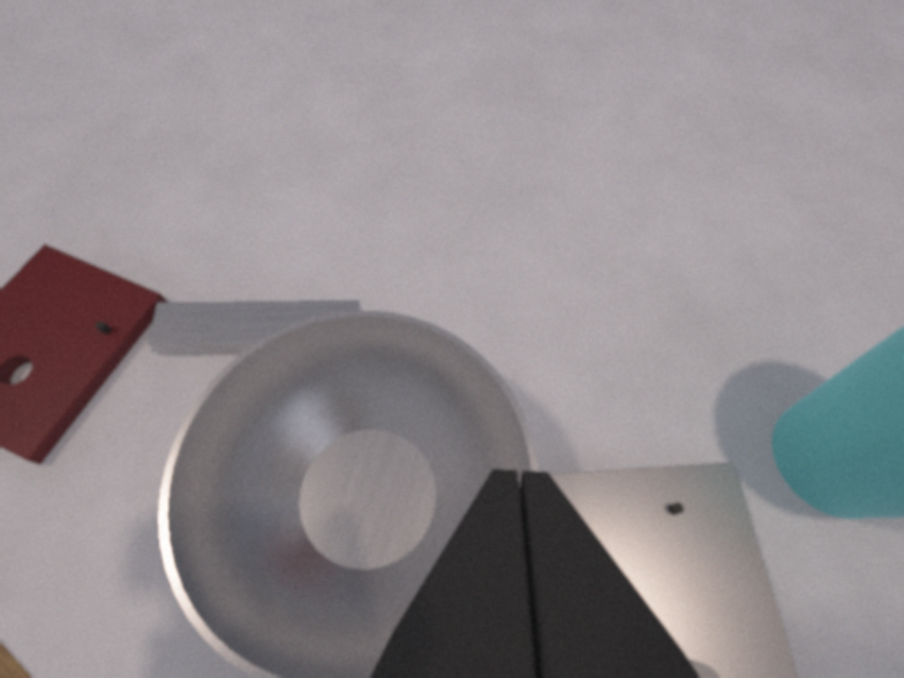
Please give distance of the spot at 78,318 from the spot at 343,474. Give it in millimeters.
185 millimetres
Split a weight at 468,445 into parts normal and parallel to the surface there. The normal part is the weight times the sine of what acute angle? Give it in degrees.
50 deg
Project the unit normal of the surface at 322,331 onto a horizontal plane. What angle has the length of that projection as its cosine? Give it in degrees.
7 deg
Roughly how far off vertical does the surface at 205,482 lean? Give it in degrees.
25 deg
